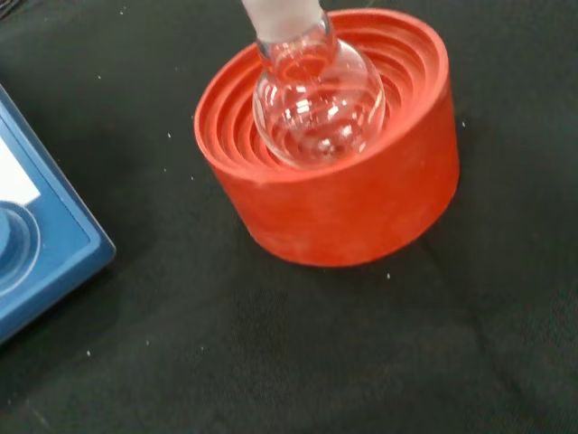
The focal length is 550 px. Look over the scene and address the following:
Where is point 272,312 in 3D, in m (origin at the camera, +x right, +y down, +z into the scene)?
(-0.007, 0.035, 0.204)

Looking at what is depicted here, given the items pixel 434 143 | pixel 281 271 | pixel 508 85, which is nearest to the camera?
pixel 434 143

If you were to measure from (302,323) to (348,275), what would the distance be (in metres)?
0.025

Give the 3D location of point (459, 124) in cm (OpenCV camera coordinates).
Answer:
(7.1, -4.0, 23.6)

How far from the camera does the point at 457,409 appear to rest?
16.5 cm

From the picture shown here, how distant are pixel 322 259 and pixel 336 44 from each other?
7.6cm

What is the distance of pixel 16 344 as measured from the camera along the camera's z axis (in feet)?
0.760

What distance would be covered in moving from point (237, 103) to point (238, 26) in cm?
13.4

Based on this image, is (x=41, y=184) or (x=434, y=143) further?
(x=41, y=184)

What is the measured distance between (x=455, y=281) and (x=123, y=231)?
150mm

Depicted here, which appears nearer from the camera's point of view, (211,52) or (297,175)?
(297,175)

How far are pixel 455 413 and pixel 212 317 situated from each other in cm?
9.3

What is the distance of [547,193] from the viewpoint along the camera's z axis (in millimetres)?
202

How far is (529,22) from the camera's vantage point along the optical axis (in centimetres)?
26.3

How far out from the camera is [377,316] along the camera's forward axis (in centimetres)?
19.1

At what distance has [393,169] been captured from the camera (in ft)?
0.578

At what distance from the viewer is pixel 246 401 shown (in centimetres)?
18.6

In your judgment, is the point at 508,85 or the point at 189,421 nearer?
the point at 189,421

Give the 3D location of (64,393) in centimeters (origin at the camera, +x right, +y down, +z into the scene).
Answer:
(-8.5, 6.6, 20.9)

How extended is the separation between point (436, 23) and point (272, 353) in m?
0.190

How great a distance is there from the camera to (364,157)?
16.9cm

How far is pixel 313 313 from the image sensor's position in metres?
0.199

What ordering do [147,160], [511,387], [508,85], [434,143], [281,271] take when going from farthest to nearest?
[147,160]
[508,85]
[281,271]
[434,143]
[511,387]
